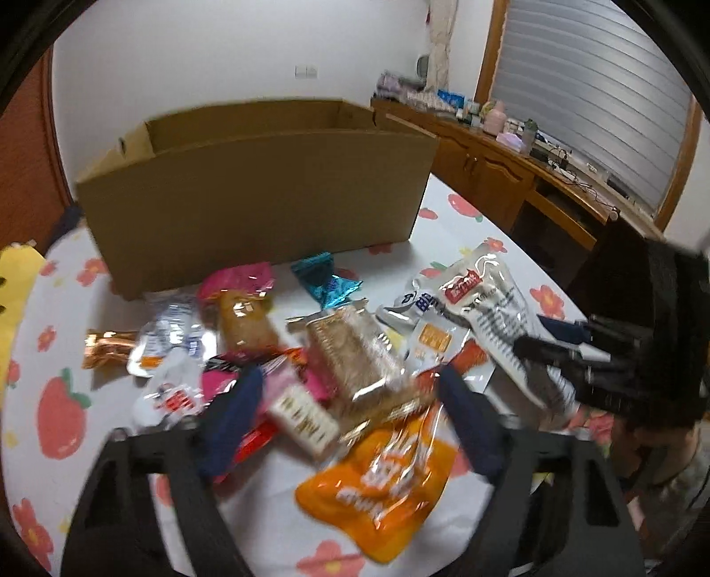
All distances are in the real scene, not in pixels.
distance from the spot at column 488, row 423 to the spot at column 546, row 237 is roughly 1.759 meters
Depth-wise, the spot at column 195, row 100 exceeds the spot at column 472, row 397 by 1.193 meters.
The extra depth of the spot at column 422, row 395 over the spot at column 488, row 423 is 0.080 meters.
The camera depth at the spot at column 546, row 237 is 1.349 meters.
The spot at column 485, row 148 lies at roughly 1.186 meters from the camera.
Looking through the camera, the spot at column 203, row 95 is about 1.287 meters away.
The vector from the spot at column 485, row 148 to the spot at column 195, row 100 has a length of 1.877 meters.
